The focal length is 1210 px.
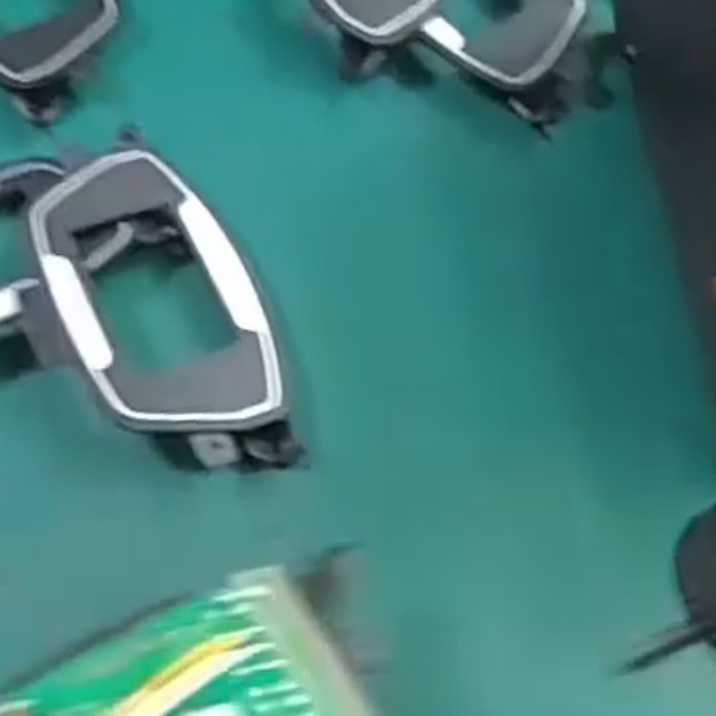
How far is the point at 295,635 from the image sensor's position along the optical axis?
0.971 ft

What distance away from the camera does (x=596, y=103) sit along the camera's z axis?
428mm

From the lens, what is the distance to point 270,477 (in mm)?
355

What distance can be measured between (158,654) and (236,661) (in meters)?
0.019

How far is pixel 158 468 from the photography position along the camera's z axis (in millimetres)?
356

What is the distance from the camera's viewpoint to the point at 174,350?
0.358 meters

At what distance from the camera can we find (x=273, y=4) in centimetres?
43.5

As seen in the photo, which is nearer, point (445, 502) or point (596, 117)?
point (445, 502)

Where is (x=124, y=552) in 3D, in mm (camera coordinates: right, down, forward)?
(-69, 57, 356)

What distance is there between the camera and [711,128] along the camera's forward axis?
0.375m

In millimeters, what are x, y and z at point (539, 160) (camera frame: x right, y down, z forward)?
(59, -65, 398)

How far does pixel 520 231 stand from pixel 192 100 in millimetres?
121

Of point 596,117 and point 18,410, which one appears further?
point 596,117

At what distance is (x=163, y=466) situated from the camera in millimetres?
356

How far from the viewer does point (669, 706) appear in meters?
0.326

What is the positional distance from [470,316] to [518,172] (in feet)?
0.193

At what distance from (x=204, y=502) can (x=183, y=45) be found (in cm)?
16.9

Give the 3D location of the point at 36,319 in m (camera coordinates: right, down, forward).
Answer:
(-0.094, -0.011, 0.345)

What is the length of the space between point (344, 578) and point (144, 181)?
0.138 m
